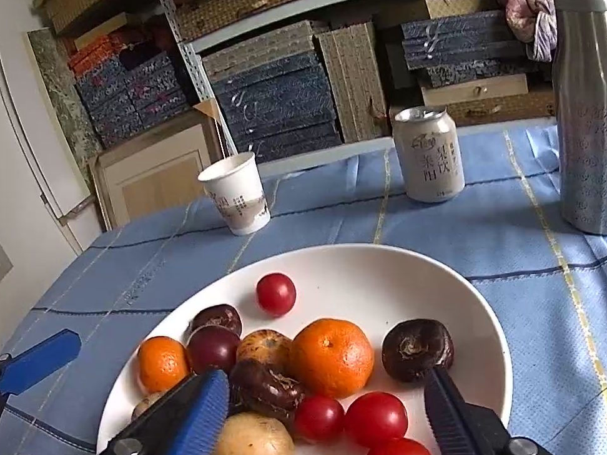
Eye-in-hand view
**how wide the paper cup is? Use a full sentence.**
A grasp on the paper cup requires a jaw opening of about 0.058 m.

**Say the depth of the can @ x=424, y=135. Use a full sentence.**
Seen from the camera, the can @ x=424, y=135 lies at a depth of 0.338 m.

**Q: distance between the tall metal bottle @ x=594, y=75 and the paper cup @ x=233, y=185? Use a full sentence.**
The vector from the tall metal bottle @ x=594, y=75 to the paper cup @ x=233, y=185 has a length of 0.370 m.

